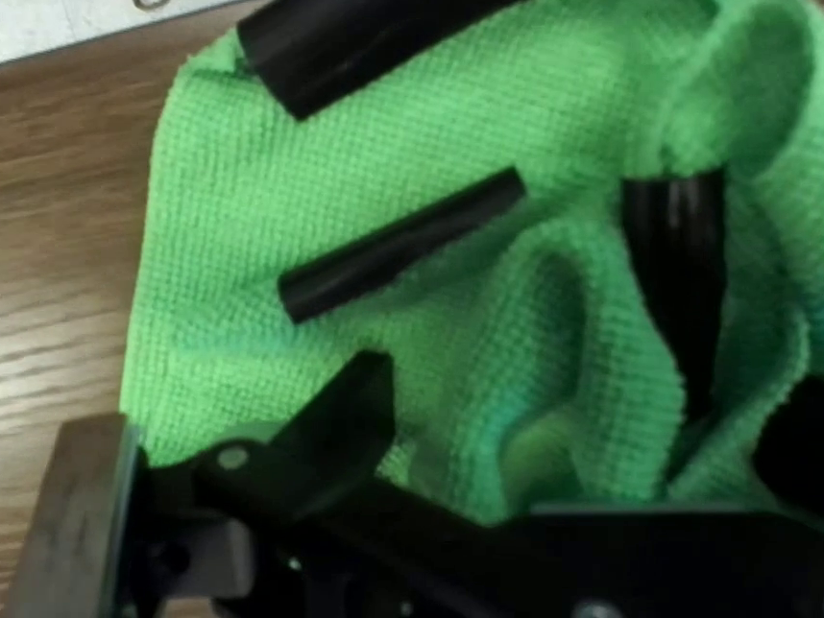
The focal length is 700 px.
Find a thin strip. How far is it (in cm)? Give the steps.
Location: (400, 243)
Edge pixels: (283, 303), (525, 189)
Apparent span = sqrt((525 - 283)^2 + (303 - 189)^2) = 268 px
Physical span: about 5.5 cm
Depth = focal length * physical span / apparent span = 700 * 5.5 / 268 = 14.4 cm
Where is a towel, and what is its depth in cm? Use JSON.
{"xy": [565, 157], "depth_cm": 13.8}
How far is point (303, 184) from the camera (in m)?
0.148
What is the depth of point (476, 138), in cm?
14.1
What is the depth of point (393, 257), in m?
0.142
